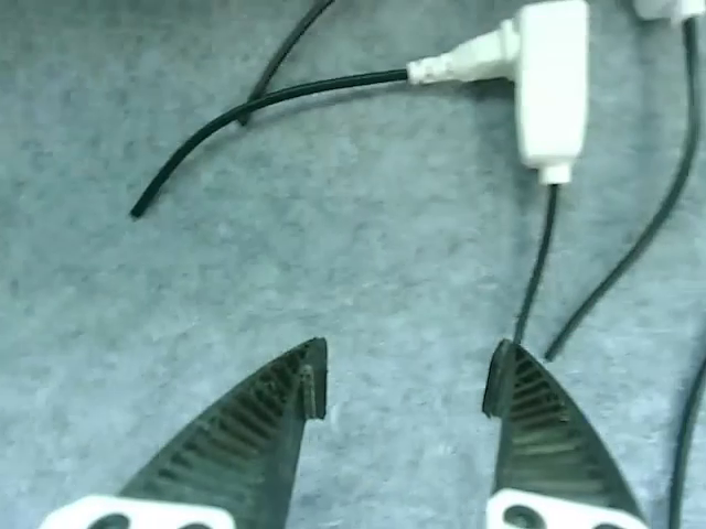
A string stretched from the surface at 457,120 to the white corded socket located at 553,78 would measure 3.9 cm.
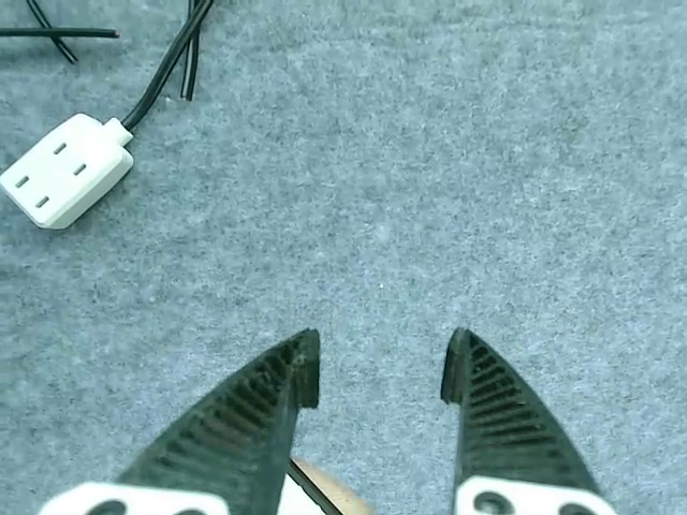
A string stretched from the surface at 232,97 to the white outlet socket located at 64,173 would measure 8.3 cm.
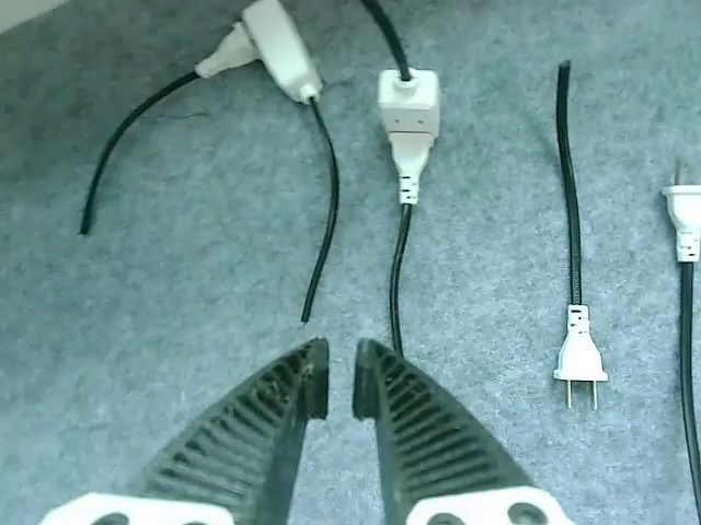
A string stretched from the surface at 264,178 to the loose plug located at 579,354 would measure 19.8 cm.
